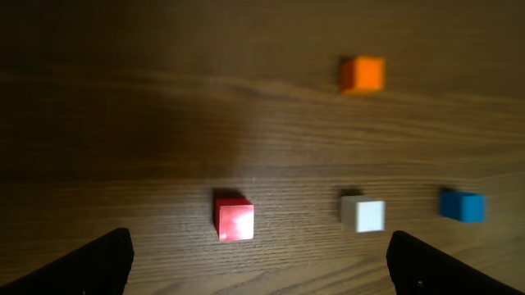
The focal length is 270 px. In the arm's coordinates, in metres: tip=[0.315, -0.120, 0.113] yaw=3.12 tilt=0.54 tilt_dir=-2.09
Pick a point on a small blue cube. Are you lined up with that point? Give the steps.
Small blue cube: pixel (462, 205)
Going straight down, the gripper lands at: (217, 191)
Error right in the image ≈ 0.236 m
Error up in the image ≈ -0.012 m
Image right, in the arm's axes = (cos(yaw), sin(yaw)) = (cos(3.12), sin(3.12)) = (-1.000, 0.022)
Image up, in the arm's axes = (-sin(yaw), cos(yaw)) = (-0.022, -1.000)
Move = error right × image right + error up × image up = 0.236 × (-1.000, 0.022) + (-0.012) × (-0.022, -1.000) = (-0.236, 0.017) m
Target = tip + move = (0.315, -0.120) + (-0.236, 0.017) = (0.079, -0.103) m
Distance to move = √((-0.236)² + 0.017²) = 0.237 m
Lined up (within 0.02 m)? 0.237 ≥ 0.02, so no
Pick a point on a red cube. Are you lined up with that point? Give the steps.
Red cube: pixel (234, 209)
Going straight down, the gripper lands at: (217, 191)
Error right in the image ≈ 0.009 m
Error up in the image ≈ -0.009 m
Image right, in the arm's axes = (cos(yaw), sin(yaw)) = (cos(3.12), sin(3.12)) = (-1.000, 0.022)
Image up, in the arm's axes = (-sin(yaw), cos(yaw)) = (-0.022, -1.000)
Move = error right × image right + error up × image up = 0.009 × (-1.000, 0.022) + (-0.009) × (-0.022, -1.000) = (-0.009, 0.009) m
Target = tip + move = (0.315, -0.120) + (-0.009, 0.009) = (0.306, -0.111) m
Distance to move = √((-0.009)² + 0.009²) = 0.013 m
Lined up (within 0.02 m)? 0.013 < 0.02, so yes
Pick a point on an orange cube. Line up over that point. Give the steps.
Orange cube: pixel (363, 69)
Going straight down, the gripper lands at: (217, 191)
Error right in the image ≈ 0.116 m
Error up in the image ≈ 0.106 m
Image right, in the arm's axes = (cos(yaw), sin(yaw)) = (cos(3.12), sin(3.12)) = (-1.000, 0.022)
Image up, in the arm's axes = (-sin(yaw), cos(yaw)) = (-0.022, -1.000)
Move = error right × image right + error up × image up = 0.116 × (-1.000, 0.022) + 0.106 × (-0.022, -1.000) = (-0.118, -0.103) m
Target = tip + move = (0.315, -0.120) + (-0.118, -0.103) = (0.197, -0.223) m
Distance to move = √((-0.118)² + (-0.103)²) = 0.157 m
Lined up to begin with (within 0.02 m)? 0.157 ≥ 0.02, so no
